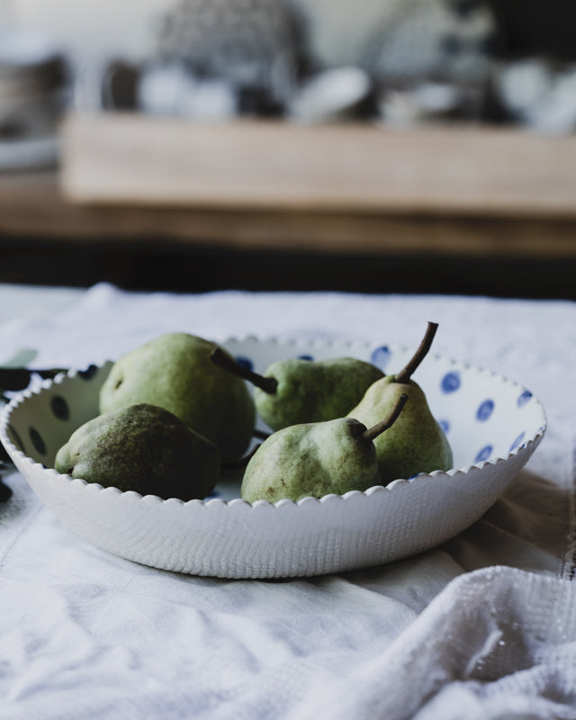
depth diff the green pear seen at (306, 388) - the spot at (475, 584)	120 millimetres
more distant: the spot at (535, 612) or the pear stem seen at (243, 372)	the pear stem seen at (243, 372)
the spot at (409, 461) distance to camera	689 millimetres
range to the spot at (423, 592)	667 millimetres
